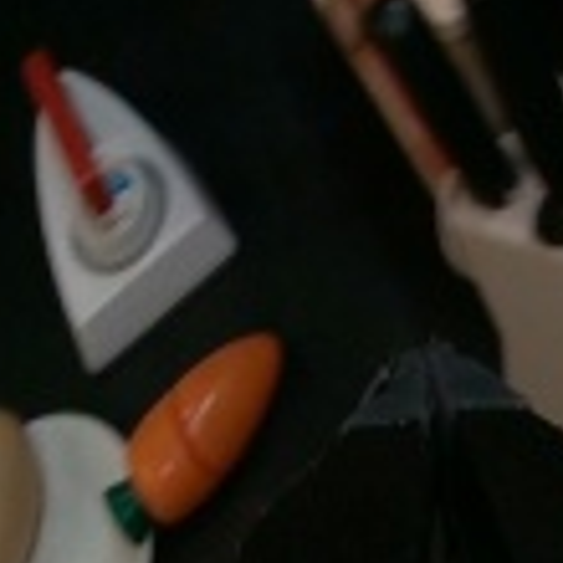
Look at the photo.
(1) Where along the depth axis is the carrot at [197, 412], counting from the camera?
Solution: 307 mm from the camera.
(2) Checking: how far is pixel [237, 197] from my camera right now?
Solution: Its depth is about 377 mm.
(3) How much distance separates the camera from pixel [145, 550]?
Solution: 316 mm or so.
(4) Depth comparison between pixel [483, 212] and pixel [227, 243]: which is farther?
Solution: Pixel [227, 243] is deeper.
